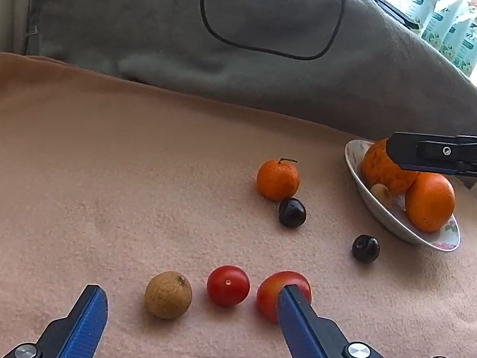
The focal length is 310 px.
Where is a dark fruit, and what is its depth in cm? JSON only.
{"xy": [292, 209], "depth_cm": 23.4}
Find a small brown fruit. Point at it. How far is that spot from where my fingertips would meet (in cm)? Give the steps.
Where the fingertips would meet: at (192, 289), depth: about 13.1 cm
Small brown fruit: at (169, 293), depth: about 15.2 cm
Ahead = object depth - fingertip depth = 15.2 - 13.1 = 2.1 cm
Right of the fingertips: about -1.2 cm
Down from the fingertips: about 0.8 cm
Distance = sqrt(ahead^2 + right^2 + down^2) = sqrt(2.1^2 + (-1.2)^2 + 0.8^2) = 2.5 cm
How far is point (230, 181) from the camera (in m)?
0.262
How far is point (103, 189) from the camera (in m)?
0.217
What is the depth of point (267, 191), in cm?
24.8
